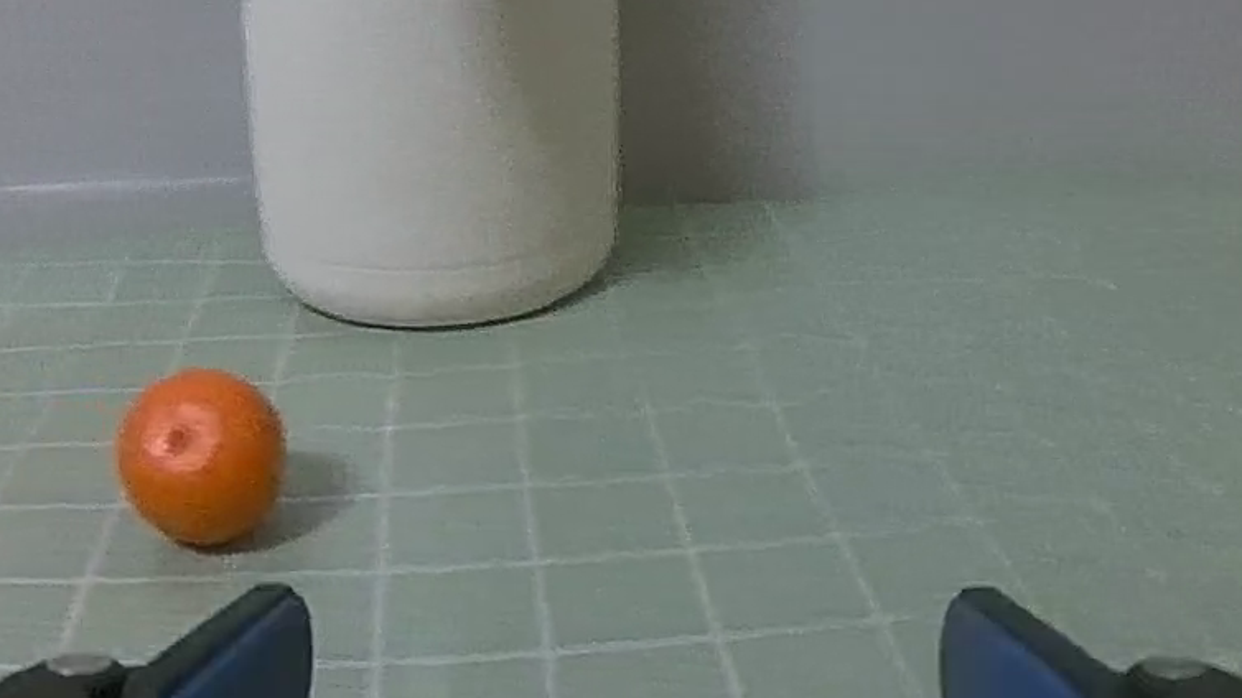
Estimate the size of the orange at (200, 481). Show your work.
Physical span: about 4.1 cm
Edges: (200, 369), (200, 545)
Span in the image = 545 - 369 = 176 px
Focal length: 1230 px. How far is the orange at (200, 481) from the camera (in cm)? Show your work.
Depth = focal length * physical span / span in the image = 1230 * 4.1 / 176 = 28.7 cm
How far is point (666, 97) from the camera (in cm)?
48.9
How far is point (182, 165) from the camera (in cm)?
47.5
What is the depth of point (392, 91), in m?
0.354
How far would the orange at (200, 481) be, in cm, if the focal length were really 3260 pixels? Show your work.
Depth = focal length * physical span / span in the image = 3260 * 4.1 / 176 = 75.9 cm
